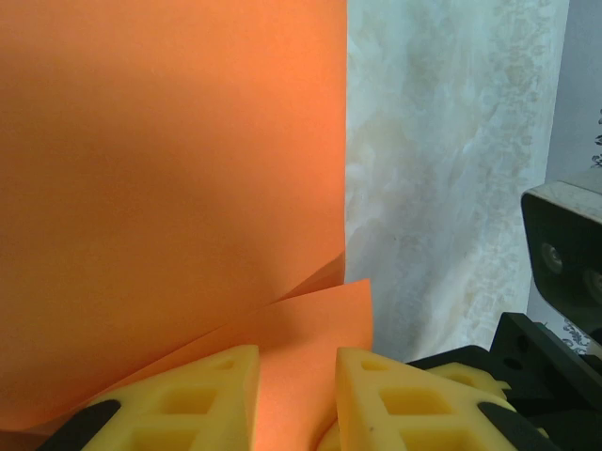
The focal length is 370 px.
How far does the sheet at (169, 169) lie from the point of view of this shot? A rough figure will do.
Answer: Its depth is about 7cm.
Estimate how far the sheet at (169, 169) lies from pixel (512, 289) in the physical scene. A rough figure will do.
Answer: It comes to 40cm.
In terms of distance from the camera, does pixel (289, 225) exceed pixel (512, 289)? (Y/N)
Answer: N
